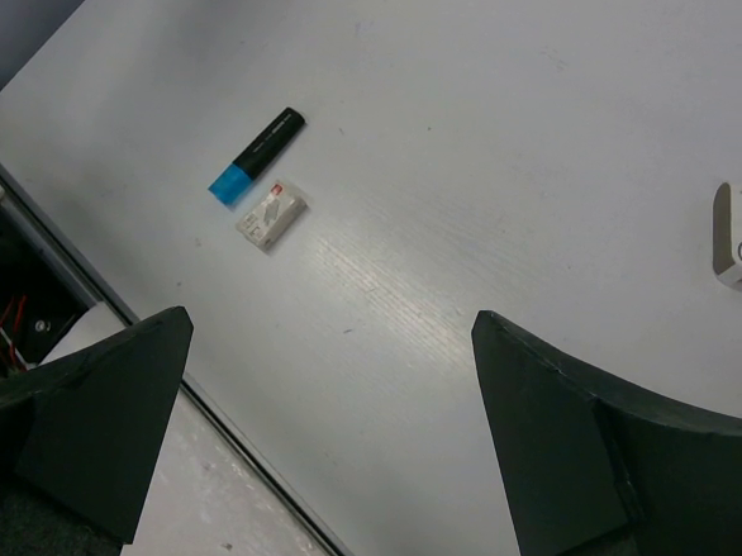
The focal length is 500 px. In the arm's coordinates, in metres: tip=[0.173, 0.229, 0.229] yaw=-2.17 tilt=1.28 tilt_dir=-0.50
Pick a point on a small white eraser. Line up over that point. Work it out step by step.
Small white eraser: at (281, 207)
Spot straight below the gripper: (439, 400)
Gap right in the image ≈ -0.117 m
Gap up in the image ≈ 0.153 m
Image right, in the arm's axes = (cos(yaw), sin(yaw)) = (cos(-2.17), sin(-2.17)) = (-0.564, -0.826)
Image up, in the arm's axes = (-sin(yaw), cos(yaw)) = (0.826, -0.564)
Move = gap right · image right + gap up · image up = -0.117 · (-0.564, -0.826) + 0.153 · (0.826, -0.564) = (0.192, 0.010) m
Target = tip + move = (0.173, 0.229) + (0.192, 0.010) = (0.365, 0.239) m
Distance to move = √(0.192² + 0.010²) = 0.192 m
Lined up before moving (within 0.02 m)? 0.192 ≥ 0.02, so no
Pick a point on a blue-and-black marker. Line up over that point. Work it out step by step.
Blue-and-black marker: at (256, 158)
Spot straight below the gripper: (439, 400)
Gap right in the image ≈ -0.144 m
Gap up in the image ≈ 0.206 m
Image right, in the arm's axes = (cos(yaw), sin(yaw)) = (cos(-2.17), sin(-2.17)) = (-0.564, -0.826)
Image up, in the arm's axes = (-sin(yaw), cos(yaw)) = (0.826, -0.564)
Move = gap right · image right + gap up · image up = -0.144 · (-0.564, -0.826) + 0.206 · (0.826, -0.564) = (0.251, 0.003) m
Target = tip + move = (0.173, 0.229) + (0.251, 0.003) = (0.424, 0.232) m
Distance to move = √(0.251² + 0.003²) = 0.251 m
Lined up before moving (within 0.02 m)? 0.251 ≥ 0.02, so no
